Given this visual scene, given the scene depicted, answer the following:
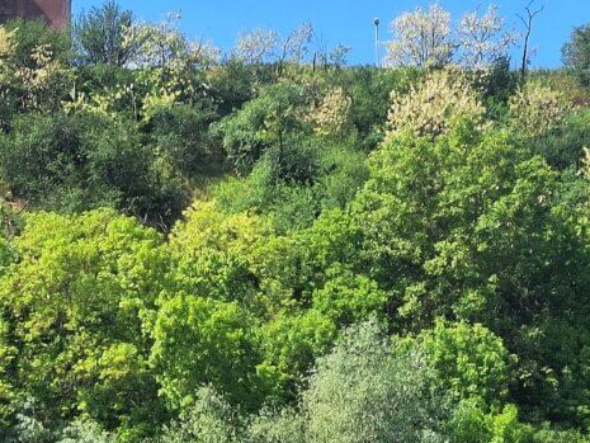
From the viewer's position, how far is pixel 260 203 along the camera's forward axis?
77.1 meters

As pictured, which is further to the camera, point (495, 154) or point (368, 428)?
point (495, 154)

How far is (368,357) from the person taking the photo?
54.3 m

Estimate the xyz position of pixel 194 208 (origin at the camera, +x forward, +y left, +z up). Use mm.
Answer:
(76443, 5475, 688)

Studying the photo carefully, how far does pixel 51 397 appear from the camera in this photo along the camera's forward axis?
188 feet

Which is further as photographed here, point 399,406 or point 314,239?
point 314,239

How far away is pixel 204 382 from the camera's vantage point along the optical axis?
182ft

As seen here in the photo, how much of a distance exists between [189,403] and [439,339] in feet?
36.1

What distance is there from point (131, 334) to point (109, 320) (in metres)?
1.20

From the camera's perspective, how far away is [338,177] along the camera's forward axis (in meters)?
78.6

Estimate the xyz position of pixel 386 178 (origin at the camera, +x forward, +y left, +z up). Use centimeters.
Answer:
(6457, -418, 198)

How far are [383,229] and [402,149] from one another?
4467 mm

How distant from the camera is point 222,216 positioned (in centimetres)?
6961

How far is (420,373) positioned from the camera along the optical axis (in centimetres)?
5490

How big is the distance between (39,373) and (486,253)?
2024 centimetres

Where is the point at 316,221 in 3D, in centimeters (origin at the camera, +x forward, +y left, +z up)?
(6431, -98, 0)

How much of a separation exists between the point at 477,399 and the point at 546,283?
11.1m

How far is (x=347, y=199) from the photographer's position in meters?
75.6

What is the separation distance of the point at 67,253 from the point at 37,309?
2.63 metres

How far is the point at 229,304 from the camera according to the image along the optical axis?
58539mm

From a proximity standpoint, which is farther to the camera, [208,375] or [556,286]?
[556,286]
